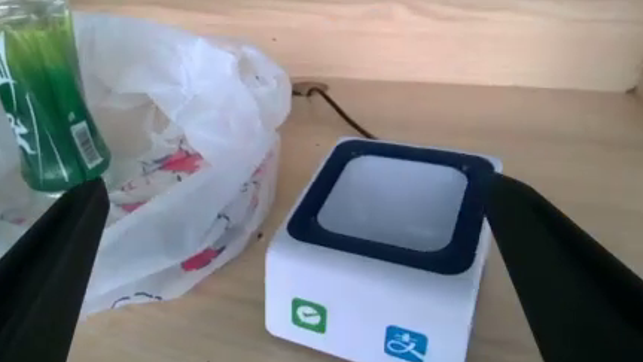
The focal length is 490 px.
The camera sees the surface at (314, 63) at a depth of 61 cm.
The camera sees the surface at (33, 298) at a depth of 8 cm.
The camera sees the surface at (605, 307) at a depth of 9 cm.
